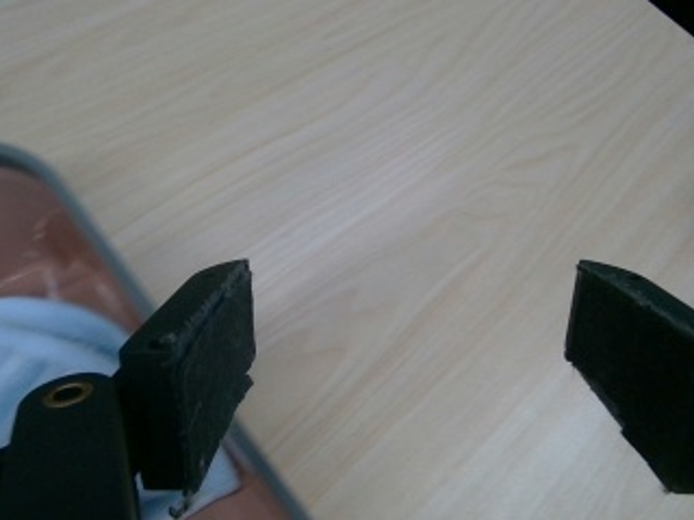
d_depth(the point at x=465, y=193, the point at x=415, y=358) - 5.3 centimetres.
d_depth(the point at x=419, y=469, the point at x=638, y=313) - 16.6 centimetres.
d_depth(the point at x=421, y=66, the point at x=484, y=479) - 11.9 centimetres.
